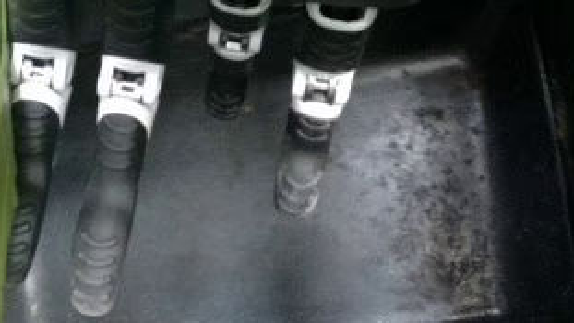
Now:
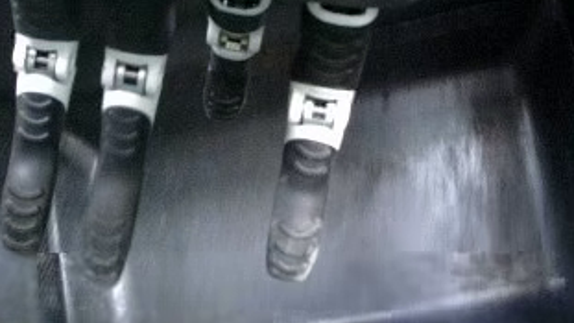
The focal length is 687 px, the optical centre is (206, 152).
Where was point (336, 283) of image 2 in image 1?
[261, 290]
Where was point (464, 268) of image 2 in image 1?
[400, 280]
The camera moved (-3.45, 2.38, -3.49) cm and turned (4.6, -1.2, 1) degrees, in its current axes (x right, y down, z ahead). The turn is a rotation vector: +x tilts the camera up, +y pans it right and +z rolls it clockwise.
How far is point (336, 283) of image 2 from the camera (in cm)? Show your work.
Match in image 1: (261, 290)
Lens distortion: small
With the camera's turn undone = (261, 290) rotated by (-4.6, 1.2, -1) degrees = (280, 348)
Shift in y = 348 - 283 = 65 px
Pixels from centre = 348 - 152 = 196 px
Depth = (focal length * move down - pixels from centre * move ahead) / shift = (687 * 2.38 - 196 * (-3.49)) / 65 = (1635.06 - (-684.04)) / 65 = 2319.1 / 65 = 35.7 cm
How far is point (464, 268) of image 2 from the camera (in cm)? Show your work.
Match in image 1: (400, 280)
Lens distortion: too large to triangulate
Depth by eye: about 34.3 cm
